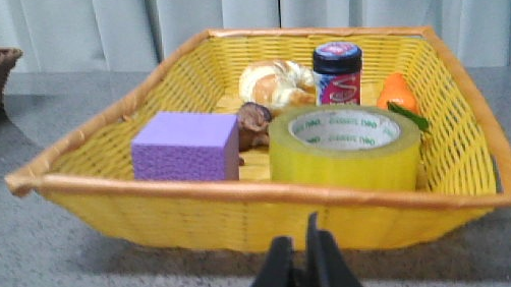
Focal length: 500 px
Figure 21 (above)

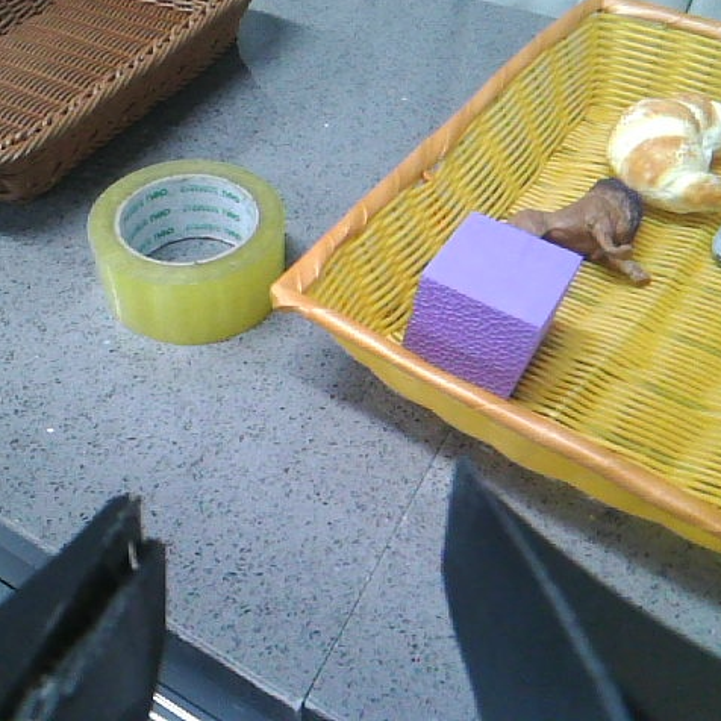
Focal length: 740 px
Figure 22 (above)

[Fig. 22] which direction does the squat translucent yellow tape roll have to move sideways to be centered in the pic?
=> right
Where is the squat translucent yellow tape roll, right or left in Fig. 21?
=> right
